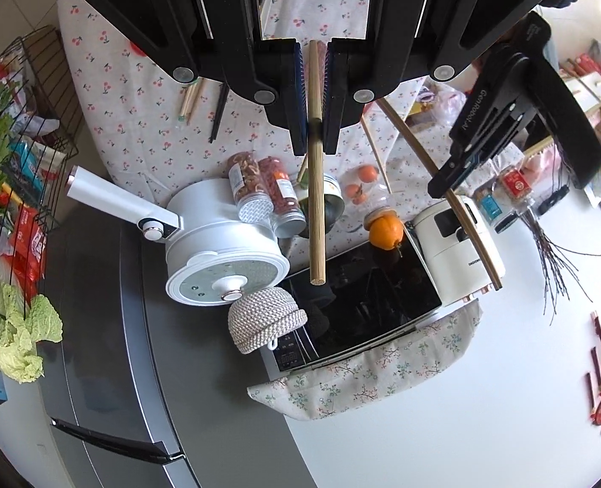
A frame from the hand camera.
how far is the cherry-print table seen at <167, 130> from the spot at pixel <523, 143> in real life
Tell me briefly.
Just about 1.222 m.
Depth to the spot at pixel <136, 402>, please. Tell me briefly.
Depth: 0.370 m.
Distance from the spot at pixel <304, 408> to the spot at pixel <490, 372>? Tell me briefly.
About 0.696 m apart.
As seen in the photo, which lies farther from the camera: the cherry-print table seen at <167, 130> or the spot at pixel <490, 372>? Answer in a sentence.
The spot at pixel <490, 372> is farther.
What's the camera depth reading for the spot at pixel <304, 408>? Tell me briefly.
Somewhere near 0.554 m.
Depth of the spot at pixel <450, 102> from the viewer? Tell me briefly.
Approximately 0.609 m.
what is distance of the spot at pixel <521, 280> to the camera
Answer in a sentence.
The camera is 0.739 m from the spot at pixel <521, 280>.
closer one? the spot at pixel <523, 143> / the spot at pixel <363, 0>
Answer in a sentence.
The spot at pixel <363, 0> is closest.
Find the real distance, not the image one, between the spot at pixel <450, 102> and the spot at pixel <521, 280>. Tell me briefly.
About 0.719 m, straight-line.
